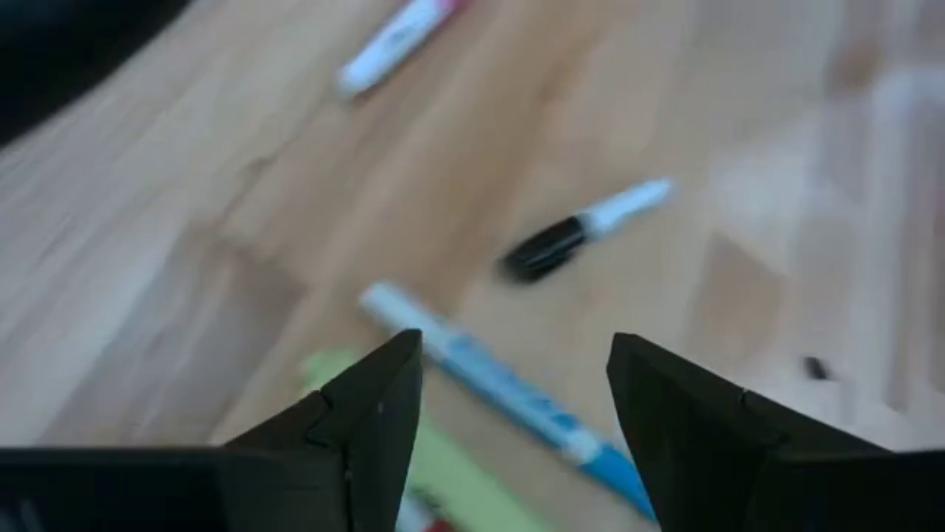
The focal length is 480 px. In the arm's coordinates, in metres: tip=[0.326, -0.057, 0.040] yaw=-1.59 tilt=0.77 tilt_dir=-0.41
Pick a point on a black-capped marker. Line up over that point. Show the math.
Black-capped marker: at (536, 257)
Where the gripper would land: (462, 377)
Offset right in the picture: about 0.025 m
Offset up in the picture: about 0.041 m
Picture right, in the arm's axes = (cos(yaw), sin(yaw)) = (cos(-1.59), sin(-1.59)) = (-0.019, -1.000)
Picture up, in the arm's axes = (-sin(yaw), cos(yaw)) = (1.000, -0.019)
Move = offset right * picture right + offset up * picture up = 0.025 * (-0.019, -1.000) + 0.041 * (1.000, -0.019) = (0.041, -0.026) m
New position = tip + move = (0.326, -0.057) + (0.041, -0.026) = (0.367, -0.083) m
Length of the move = sqrt(0.041^2 + (-0.026)^2) = 0.049 m
Lined up already (within 0.02 m)? 0.049 >= 0.02, so no
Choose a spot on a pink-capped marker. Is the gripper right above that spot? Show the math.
Pink-capped marker: at (408, 28)
Where the gripper would land: (462, 377)
Offset right in the picture: about -0.025 m
Offset up in the picture: about 0.120 m
Picture right, in the arm's axes = (cos(yaw), sin(yaw)) = (cos(-1.59), sin(-1.59)) = (-0.019, -1.000)
Picture up, in the arm's axes = (-sin(yaw), cos(yaw)) = (1.000, -0.019)
Move = offset right * picture right + offset up * picture up = -0.025 * (-0.019, -1.000) + 0.120 * (1.000, -0.019) = (0.120, 0.023) m
New position = tip + move = (0.326, -0.057) + (0.120, 0.023) = (0.446, -0.034) m
Length of the move = sqrt(0.120^2 + 0.023^2) = 0.122 m
Lined up (within 0.02 m)? 0.122 >= 0.02, so no
